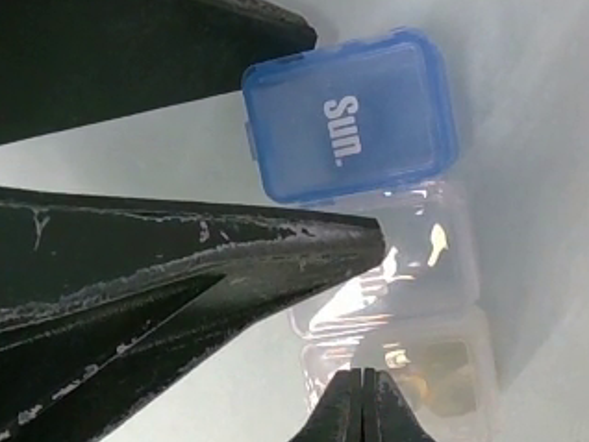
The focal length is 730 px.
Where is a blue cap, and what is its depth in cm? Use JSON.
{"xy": [350, 117], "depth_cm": 14.2}
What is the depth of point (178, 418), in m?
0.199
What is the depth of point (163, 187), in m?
0.182
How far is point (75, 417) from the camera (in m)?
0.130
